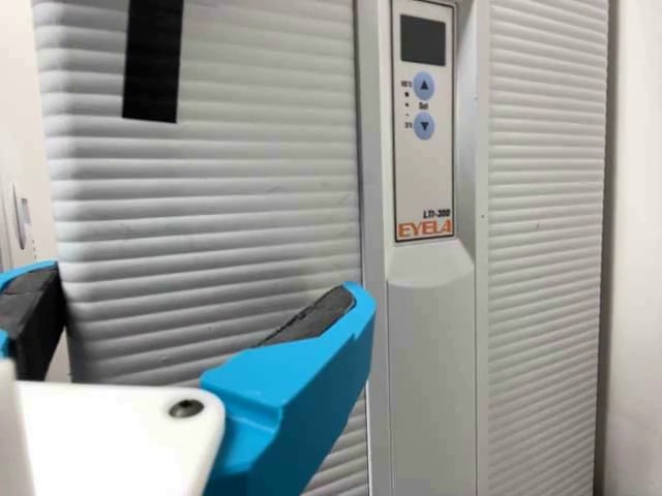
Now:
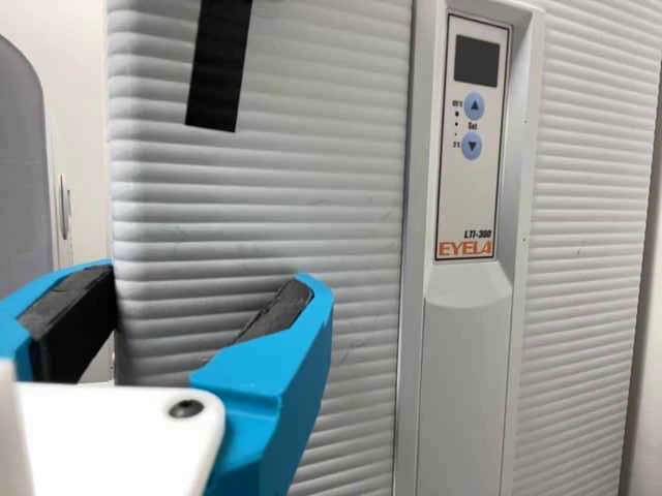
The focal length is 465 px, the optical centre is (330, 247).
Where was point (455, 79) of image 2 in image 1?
[402, 59]
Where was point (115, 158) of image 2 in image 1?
[51, 156]
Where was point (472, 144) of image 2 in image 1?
[424, 124]
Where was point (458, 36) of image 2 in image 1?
[402, 16]
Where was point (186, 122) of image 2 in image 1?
[124, 115]
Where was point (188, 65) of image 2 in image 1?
[121, 56]
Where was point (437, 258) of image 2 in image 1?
[397, 240]
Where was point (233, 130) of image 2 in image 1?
[174, 121]
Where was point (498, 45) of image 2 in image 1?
[443, 24]
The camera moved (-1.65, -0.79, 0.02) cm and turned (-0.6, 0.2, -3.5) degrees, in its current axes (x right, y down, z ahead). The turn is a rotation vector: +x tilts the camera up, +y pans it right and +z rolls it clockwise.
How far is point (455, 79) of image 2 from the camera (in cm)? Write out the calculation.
In image 1: (402, 59)
Lens distortion: small
With the camera's turn undone = (402, 59) rotated by (0.6, -0.2, 3.5) degrees = (412, 58)
Parallax in x = 412 - 455 = -43 px
Pixels from centre = 412 - 330 = 82 px
Depth = (focal length · move right - pixels from centre · move ahead) / parallax = (465 · (-1.65) - 82 · 0.02) / (-43) = (-767.25 - 1.64) / (-43) = -768.89 / (-43) = 17.9 cm
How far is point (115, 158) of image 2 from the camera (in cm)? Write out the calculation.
In image 1: (51, 156)
Lens distortion: small
With the camera's turn undone = (51, 156) rotated by (0.6, -0.2, 3.5) degrees = (54, 134)
Parallax in x = 54 - 115 = -61 px
Pixels from centre = 54 - 330 = -276 px
Depth = (focal length · move right - pixels from centre · move ahead) / parallax = (465 · (-1.65) - (-276) · 0.02) / (-61) = (-767.25 - (-5.52)) / (-61) = -761.73 / (-61) = 12.5 cm
